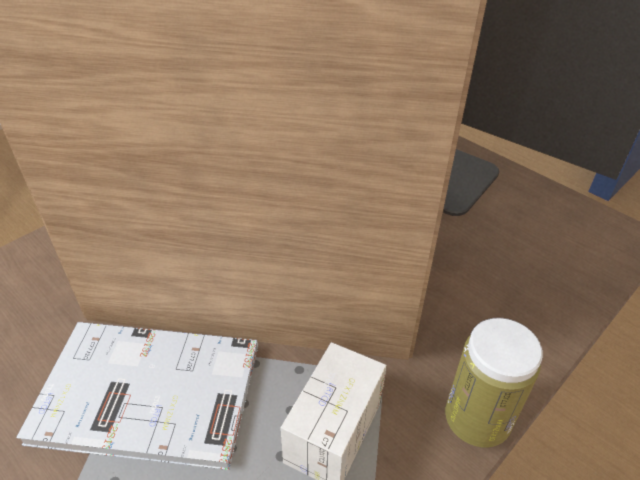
- the box located at (333, 414) camera depth: 23.2 inches.
- the jar located at (493, 381) camera depth: 22.2 inches.
- the book located at (144, 396) camera depth: 26.4 inches.
